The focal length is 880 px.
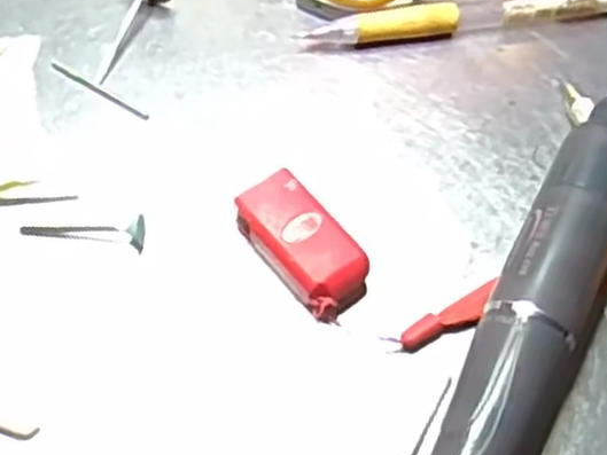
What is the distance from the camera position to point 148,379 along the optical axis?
0.261m

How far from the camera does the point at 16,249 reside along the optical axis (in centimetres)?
27.7

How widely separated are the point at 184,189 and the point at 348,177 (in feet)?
0.182

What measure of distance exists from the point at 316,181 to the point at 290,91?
1.56 inches

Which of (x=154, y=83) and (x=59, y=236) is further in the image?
(x=154, y=83)

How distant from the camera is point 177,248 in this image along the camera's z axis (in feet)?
0.923

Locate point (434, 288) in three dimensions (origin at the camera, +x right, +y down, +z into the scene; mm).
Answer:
(41, 19, 275)

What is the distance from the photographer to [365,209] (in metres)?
0.292

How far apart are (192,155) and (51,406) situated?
9.6cm

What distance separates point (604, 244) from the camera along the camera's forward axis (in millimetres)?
263

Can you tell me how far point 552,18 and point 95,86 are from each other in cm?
17.2

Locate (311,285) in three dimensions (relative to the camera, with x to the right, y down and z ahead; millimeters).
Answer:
(2, 17, 258)

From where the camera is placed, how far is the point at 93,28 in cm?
33.1

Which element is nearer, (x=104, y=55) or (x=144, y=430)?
(x=144, y=430)

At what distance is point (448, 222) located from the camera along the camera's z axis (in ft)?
0.947

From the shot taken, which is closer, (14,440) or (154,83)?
(14,440)

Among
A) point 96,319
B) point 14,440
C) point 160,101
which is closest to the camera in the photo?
point 14,440

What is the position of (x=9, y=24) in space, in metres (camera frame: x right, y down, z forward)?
(-0.111, -0.076, 0.332)

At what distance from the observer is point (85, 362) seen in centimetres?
26.1

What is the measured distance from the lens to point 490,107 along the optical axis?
315mm

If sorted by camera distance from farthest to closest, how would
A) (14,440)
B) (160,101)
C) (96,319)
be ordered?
(160,101) → (96,319) → (14,440)

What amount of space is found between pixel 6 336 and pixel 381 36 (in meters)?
0.168

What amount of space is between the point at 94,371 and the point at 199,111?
10.1cm
